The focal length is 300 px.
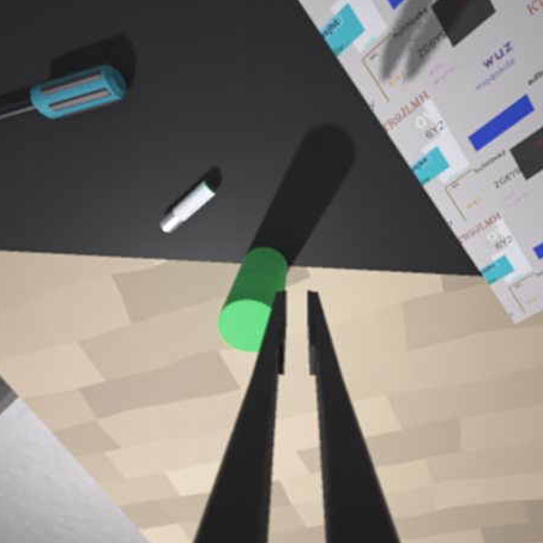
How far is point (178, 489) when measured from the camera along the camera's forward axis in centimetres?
35.4

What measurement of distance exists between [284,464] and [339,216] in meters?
0.267

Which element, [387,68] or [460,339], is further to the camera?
[460,339]

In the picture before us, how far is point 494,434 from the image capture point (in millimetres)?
277

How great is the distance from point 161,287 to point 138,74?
5.64 inches

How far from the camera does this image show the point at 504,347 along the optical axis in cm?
23.5

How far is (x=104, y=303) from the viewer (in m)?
0.250

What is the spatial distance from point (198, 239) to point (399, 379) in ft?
0.671

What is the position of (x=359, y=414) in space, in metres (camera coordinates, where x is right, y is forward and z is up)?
(0.082, 0.280, -0.130)

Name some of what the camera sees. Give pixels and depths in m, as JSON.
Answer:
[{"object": "screwdriver", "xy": [64, 96], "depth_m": 0.167}, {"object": "cylinder", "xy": [252, 299], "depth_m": 0.151}, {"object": "battery", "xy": [187, 206], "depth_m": 0.196}]

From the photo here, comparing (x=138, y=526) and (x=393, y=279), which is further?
(x=138, y=526)

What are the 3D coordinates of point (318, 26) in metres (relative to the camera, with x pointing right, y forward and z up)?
(0.026, 0.155, 0.134)

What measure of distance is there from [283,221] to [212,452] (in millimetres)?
258

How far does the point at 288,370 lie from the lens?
26.5 centimetres

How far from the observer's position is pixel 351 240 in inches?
8.14

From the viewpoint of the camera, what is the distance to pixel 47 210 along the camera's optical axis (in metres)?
0.218

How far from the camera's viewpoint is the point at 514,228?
0.631ft

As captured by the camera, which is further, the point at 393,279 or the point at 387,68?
the point at 393,279
